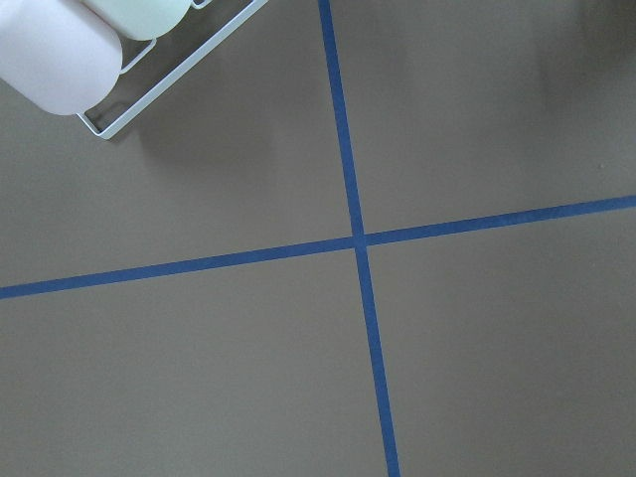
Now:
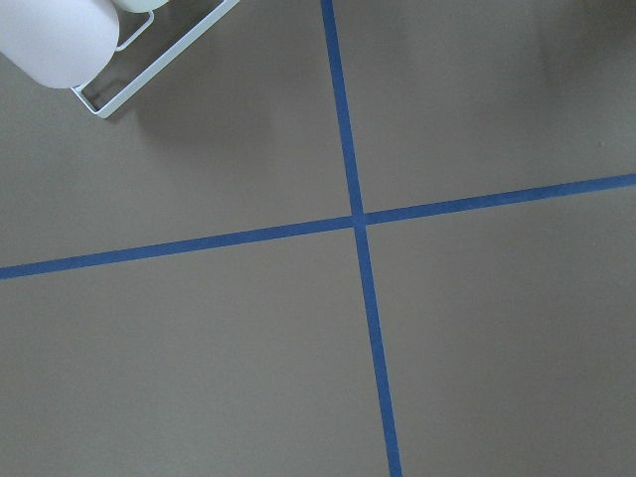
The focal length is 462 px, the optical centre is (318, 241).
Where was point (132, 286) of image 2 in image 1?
[134, 307]
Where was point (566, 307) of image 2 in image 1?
[566, 328]
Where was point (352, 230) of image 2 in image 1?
[353, 250]
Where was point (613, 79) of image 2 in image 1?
[612, 102]
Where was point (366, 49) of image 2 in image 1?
[366, 71]
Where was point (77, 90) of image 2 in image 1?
[80, 113]
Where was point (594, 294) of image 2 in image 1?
[594, 315]
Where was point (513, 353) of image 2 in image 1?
[513, 374]
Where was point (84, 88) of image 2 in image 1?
[88, 111]
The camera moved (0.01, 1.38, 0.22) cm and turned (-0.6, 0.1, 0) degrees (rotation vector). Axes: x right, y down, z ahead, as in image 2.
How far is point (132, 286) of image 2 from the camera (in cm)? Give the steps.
Match in image 1: (134, 307)
Lens distortion: small
With the camera's turn undone = (134, 307) rotated by (0.6, -0.1, 0) degrees = (133, 302)
Shift in y = 302 - 286 = 16 px
Pixels from centre = 302 - 241 = 61 px
Depth = (focal length · move down - pixels from centre · move ahead) / shift = (462 · 1.38 - 61 · 0.22) / 16 = (637.56 - 13.42) / 16 = 624.14 / 16 = 39.0 cm
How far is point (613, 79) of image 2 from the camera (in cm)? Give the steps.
Match in image 1: (612, 102)
Lens distortion: small
With the camera's turn undone = (612, 102) rotated by (0.6, -0.1, 0) degrees = (612, 97)
Shift in y = 97 - 79 = 18 px
Pixels from centre = 97 - 241 = -144 px
Depth = (focal length · move down - pixels from centre · move ahead) / shift = (462 · 1.38 - (-144) · 0.22) / 18 = (637.56 - (-31.68)) / 18 = 669.24 / 18 = 37.2 cm
